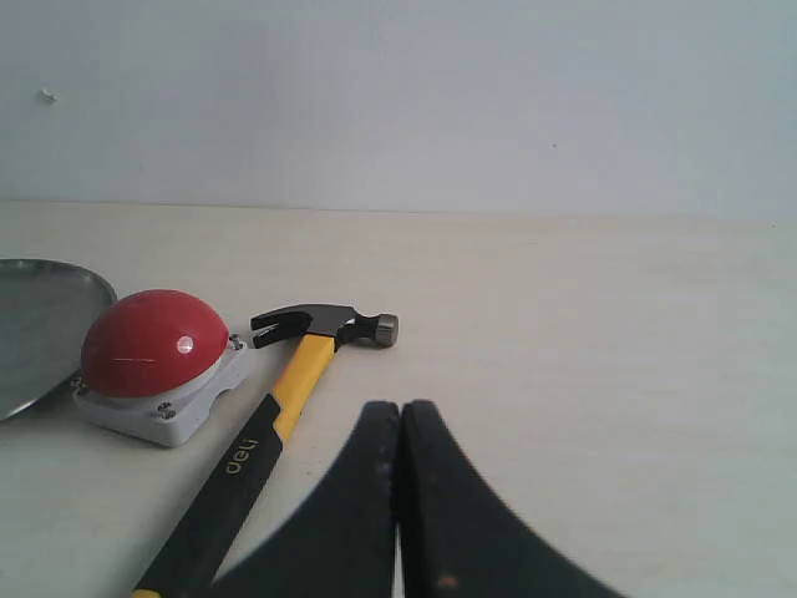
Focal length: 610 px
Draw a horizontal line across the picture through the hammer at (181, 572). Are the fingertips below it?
No
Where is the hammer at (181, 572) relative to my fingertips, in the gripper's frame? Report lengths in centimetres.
Left by 9.5 centimetres, down by 14.5 centimetres, forward by 11.0 centimetres
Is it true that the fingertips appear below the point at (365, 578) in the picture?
No
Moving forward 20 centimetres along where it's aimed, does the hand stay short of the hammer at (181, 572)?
No
